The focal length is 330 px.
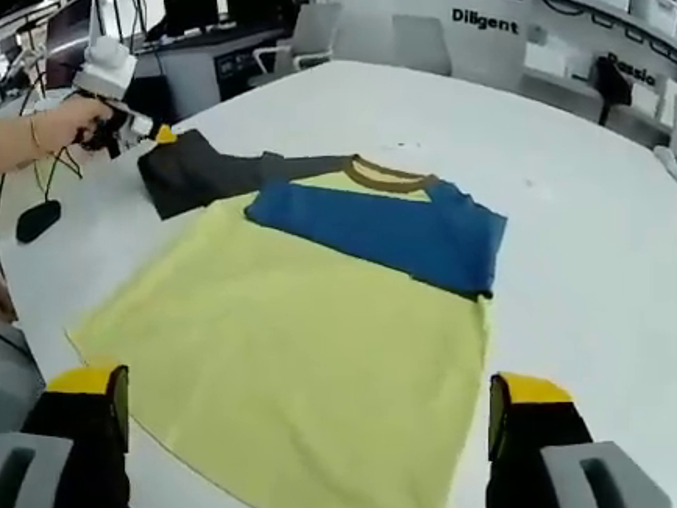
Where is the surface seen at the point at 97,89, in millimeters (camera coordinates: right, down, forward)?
(-290, -197, 282)

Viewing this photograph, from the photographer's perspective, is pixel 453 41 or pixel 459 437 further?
pixel 453 41

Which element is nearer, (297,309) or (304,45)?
(297,309)

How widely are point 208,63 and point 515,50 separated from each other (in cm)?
222.2

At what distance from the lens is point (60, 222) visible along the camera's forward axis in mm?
384

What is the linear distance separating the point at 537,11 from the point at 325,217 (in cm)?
250.9

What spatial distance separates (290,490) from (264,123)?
24.23 inches

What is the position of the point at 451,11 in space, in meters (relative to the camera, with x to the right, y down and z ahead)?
(0.927, -1.795, 1.889)

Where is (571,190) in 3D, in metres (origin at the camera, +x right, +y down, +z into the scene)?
(0.401, -0.094, 0.450)

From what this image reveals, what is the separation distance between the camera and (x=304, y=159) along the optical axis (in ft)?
1.609

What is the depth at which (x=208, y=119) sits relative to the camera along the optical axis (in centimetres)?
65.2

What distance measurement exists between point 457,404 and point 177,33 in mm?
2943

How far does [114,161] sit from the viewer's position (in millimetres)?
525

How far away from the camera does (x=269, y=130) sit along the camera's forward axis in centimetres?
58.7

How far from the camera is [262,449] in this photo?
0.663ft

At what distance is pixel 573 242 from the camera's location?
1.181 ft

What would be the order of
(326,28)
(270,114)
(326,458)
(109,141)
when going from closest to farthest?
(326,458), (109,141), (270,114), (326,28)

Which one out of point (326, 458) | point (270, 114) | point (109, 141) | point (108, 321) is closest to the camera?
point (326, 458)

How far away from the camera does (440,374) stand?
0.248 metres

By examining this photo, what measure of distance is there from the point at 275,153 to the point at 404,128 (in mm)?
259

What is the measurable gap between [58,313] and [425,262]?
16.17 inches

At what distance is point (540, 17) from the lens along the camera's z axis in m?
1.566

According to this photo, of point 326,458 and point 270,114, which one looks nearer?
point 326,458
